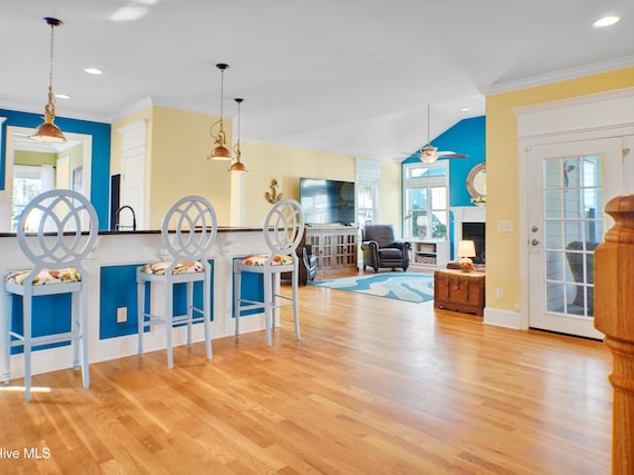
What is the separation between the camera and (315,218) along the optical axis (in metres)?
8.97

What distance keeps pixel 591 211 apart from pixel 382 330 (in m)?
2.31

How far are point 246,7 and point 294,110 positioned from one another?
3.00 meters

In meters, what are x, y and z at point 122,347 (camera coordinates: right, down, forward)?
(-1.61, 0.91, 3.44)

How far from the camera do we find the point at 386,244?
9.70m

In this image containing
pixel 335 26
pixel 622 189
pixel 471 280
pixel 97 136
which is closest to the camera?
pixel 335 26

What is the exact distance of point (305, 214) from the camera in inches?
345

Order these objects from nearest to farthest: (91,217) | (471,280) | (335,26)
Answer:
1. (91,217)
2. (335,26)
3. (471,280)

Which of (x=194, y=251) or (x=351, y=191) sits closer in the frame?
(x=194, y=251)

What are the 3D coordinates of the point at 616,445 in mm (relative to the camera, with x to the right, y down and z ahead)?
(471, 328, 678)

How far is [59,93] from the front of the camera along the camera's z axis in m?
4.95

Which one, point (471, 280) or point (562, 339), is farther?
point (471, 280)

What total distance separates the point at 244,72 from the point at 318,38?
1.13 metres

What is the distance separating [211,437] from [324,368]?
120 centimetres

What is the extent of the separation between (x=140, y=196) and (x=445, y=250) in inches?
268

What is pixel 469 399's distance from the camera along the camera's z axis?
264cm

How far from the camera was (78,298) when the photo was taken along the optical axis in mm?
3045

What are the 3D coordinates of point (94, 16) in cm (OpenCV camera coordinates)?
(-164, -163, 306)

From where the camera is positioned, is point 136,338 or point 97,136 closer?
point 136,338

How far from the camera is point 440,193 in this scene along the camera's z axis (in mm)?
10079

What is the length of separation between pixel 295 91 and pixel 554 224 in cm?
318

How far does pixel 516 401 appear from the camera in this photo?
8.65ft

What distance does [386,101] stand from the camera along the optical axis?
218 inches
